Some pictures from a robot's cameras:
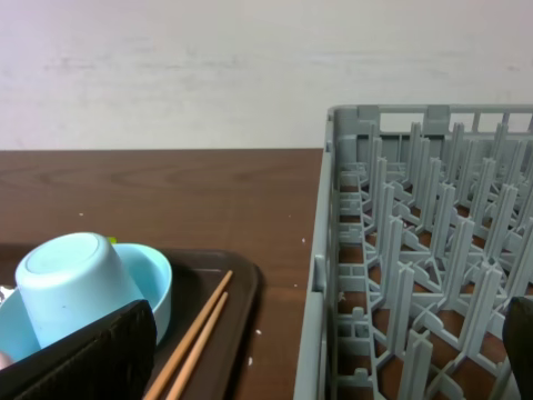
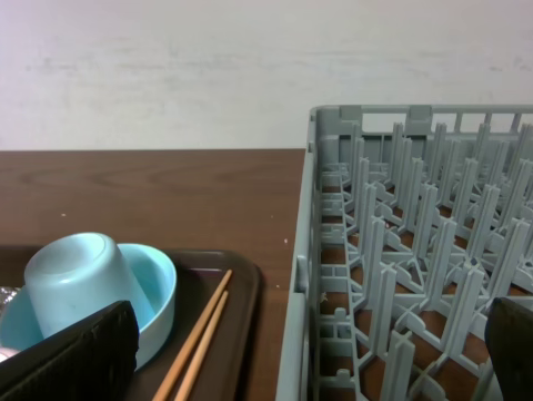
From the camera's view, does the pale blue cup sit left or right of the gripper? left
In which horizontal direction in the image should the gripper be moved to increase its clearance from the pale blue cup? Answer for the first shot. right
